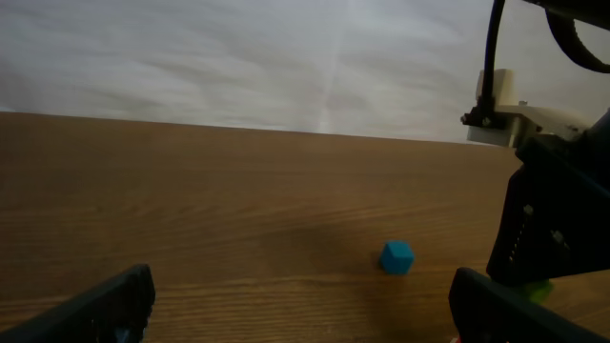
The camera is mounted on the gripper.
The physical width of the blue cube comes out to 3.8 cm.
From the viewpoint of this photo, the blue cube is 34.4 cm away.
